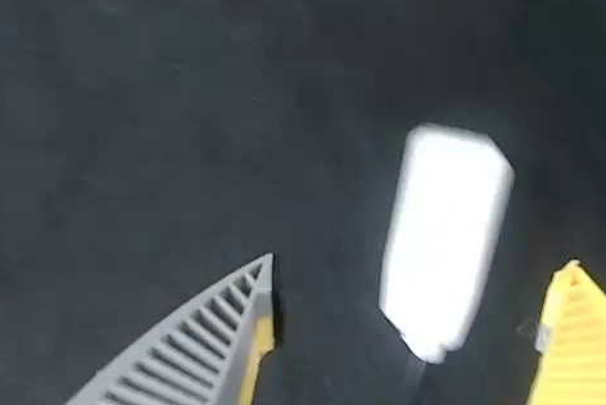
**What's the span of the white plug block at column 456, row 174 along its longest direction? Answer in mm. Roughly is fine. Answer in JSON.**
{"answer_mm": 67}

